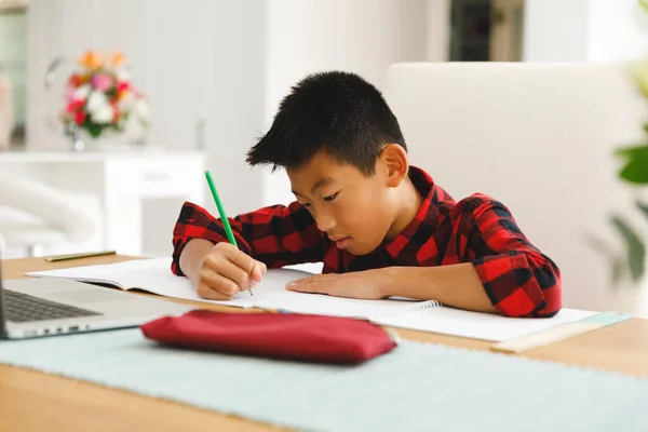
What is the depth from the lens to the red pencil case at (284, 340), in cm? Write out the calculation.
Edge pixels: (141, 324), (396, 347)
Actual span across the line of sight ≈ 21.2 cm
Apparent span = √((396 - 141)² + (347 - 324)²) = 256 px
Focal length ≈ 1250 px
Distance from the camera = focal length × actual span / apparent span = 1250 × 21.2 / 256 = 103.5 cm
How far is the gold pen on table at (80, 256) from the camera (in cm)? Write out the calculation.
Edge pixels: (45, 260), (116, 251)
Actual span across the line of sight ≈ 9.9 cm
Apparent span = √((116 - 45)² + (260 - 251)²) = 72 px
Distance from the camera = focal length × actual span / apparent span = 1250 × 9.9 / 72 = 171.9 cm
